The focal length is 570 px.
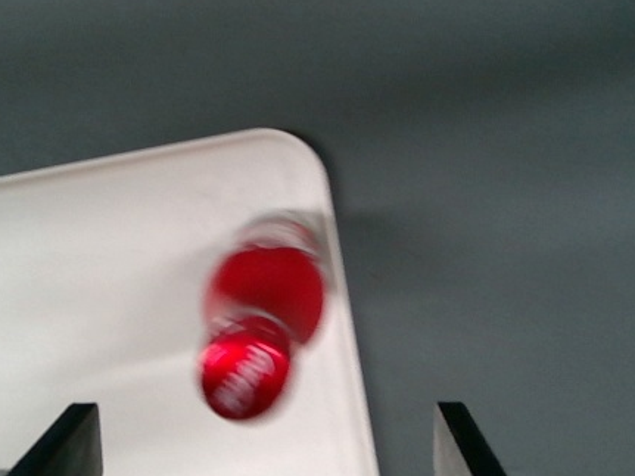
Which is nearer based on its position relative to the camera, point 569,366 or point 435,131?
point 435,131

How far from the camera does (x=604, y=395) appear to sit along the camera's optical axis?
1.190 ft

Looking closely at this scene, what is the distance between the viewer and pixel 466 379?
1.169ft

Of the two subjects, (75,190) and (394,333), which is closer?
(75,190)

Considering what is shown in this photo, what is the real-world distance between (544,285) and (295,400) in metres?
0.167

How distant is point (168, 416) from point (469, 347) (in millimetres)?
189

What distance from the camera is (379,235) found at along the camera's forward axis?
0.339 meters

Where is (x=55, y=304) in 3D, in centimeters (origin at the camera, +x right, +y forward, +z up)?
(-15.7, 33.4, -4.0)

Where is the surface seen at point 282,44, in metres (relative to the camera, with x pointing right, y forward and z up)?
(-0.020, 0.319, 0.110)

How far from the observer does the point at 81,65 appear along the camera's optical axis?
1.031 ft

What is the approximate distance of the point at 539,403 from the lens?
361 millimetres

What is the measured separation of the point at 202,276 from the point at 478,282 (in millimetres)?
165

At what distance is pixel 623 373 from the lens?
0.361 m

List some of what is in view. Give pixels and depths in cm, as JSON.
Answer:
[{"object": "coke bottle", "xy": [261, 307], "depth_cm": 23.5}]

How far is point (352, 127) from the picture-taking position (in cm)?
32.8

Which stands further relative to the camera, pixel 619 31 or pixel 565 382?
pixel 565 382

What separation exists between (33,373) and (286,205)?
18.5 cm

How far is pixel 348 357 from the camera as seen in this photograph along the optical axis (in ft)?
1.139
